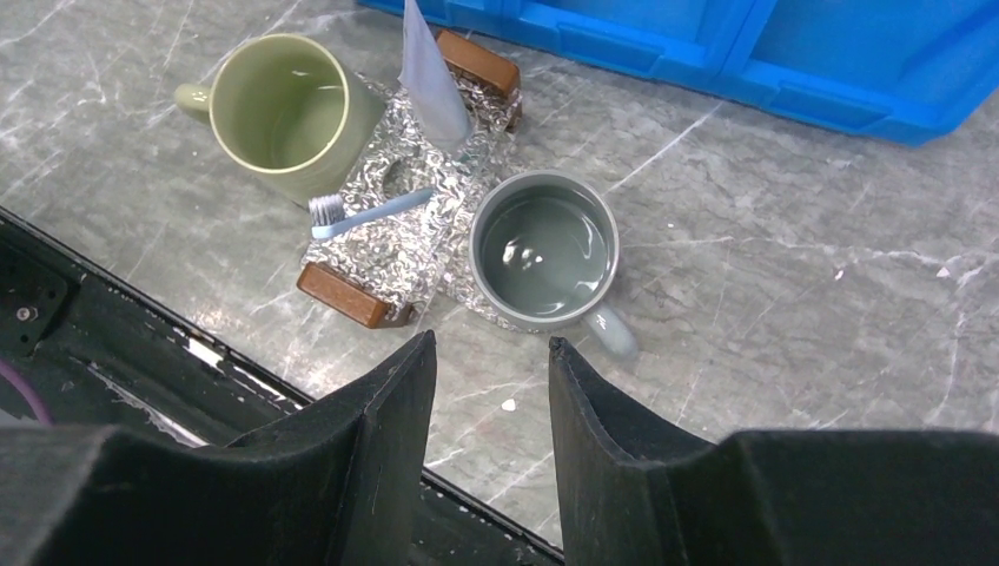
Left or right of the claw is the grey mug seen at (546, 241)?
right
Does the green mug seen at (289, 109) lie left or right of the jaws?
left
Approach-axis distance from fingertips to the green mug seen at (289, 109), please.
roughly 0.266 m
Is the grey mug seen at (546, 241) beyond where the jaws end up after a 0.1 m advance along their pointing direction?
yes
